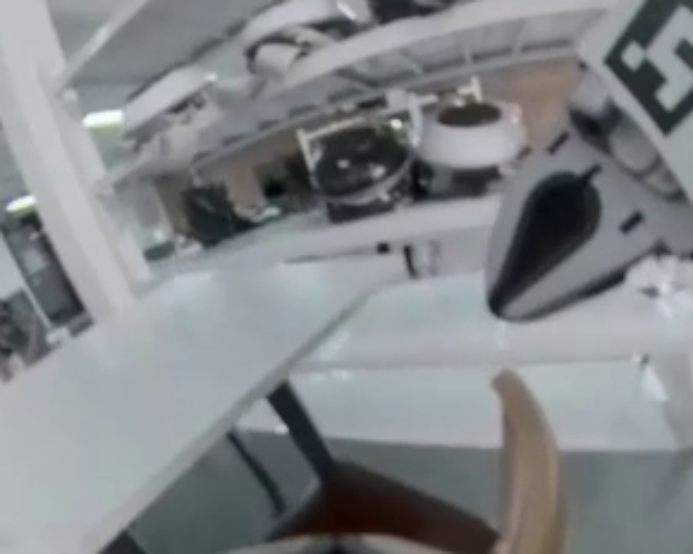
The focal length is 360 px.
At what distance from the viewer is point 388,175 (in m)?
0.983

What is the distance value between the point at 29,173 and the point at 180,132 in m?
0.782

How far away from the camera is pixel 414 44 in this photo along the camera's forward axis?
739mm

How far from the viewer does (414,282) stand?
1.529 meters

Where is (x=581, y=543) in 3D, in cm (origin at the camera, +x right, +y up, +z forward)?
(58.5, -60.4, 62.3)

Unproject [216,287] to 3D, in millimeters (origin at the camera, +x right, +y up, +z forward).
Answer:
(-265, -16, 712)

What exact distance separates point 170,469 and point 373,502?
0.418m

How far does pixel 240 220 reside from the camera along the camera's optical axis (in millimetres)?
1670

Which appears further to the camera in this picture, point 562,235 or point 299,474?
point 299,474

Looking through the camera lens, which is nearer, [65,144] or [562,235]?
[562,235]

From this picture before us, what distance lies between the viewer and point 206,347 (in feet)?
1.400

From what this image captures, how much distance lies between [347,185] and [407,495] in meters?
0.759

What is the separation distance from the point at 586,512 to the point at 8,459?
118.1 cm

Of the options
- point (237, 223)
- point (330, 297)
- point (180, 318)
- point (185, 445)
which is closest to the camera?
point (185, 445)

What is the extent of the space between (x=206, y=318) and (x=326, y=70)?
623mm

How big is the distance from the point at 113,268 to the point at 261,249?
0.696m

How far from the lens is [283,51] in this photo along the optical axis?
0.767 meters

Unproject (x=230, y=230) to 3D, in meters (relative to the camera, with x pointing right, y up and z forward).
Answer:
(-0.522, 0.223, 1.619)

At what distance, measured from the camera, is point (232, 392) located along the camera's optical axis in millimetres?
305

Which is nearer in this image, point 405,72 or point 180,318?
point 180,318

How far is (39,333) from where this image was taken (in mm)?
916

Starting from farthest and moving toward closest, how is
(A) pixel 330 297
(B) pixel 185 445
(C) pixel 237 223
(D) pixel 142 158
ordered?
(C) pixel 237 223 > (D) pixel 142 158 > (A) pixel 330 297 > (B) pixel 185 445

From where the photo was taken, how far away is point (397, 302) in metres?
1.400
